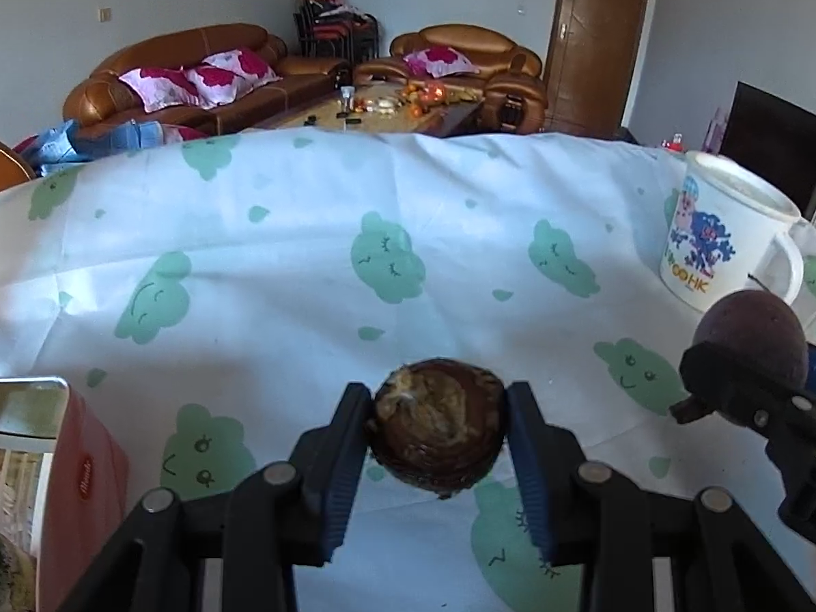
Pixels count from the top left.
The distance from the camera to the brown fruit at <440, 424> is 10.2 centimeters.
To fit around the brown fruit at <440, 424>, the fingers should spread 3.5 centimeters.
